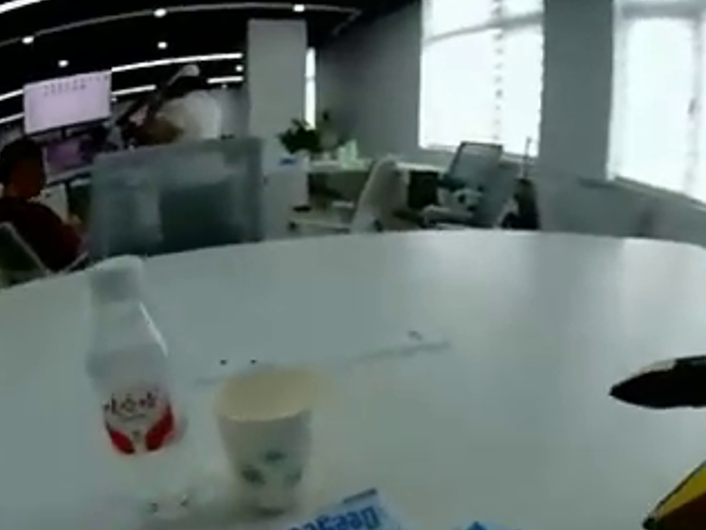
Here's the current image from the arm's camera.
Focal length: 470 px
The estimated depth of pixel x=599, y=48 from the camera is 2393 mm.
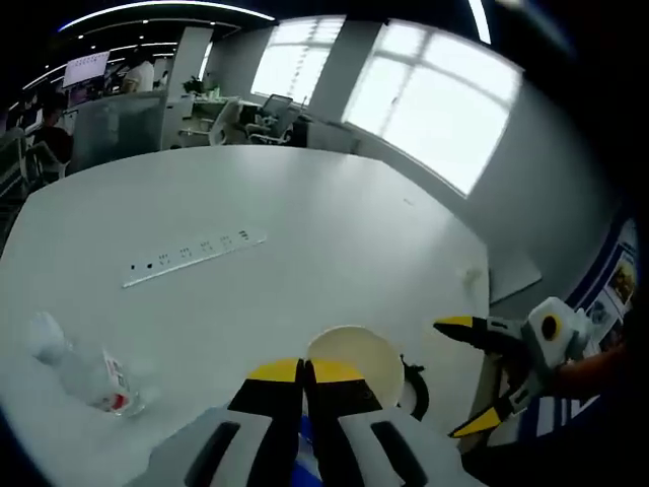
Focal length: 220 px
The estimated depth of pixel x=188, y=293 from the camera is 282 mm.
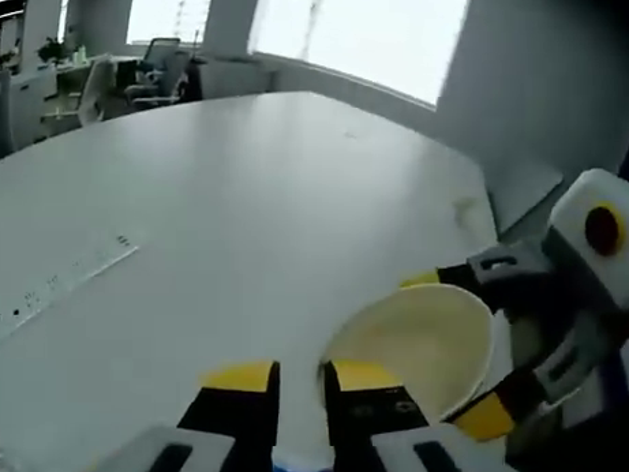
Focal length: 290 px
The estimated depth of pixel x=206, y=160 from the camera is 579 mm.
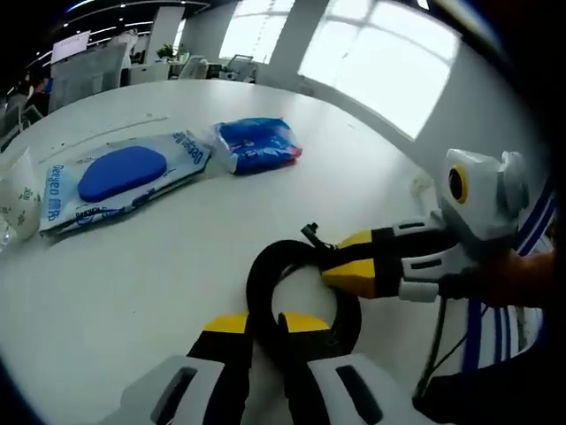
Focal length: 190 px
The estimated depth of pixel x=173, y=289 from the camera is 114 mm.
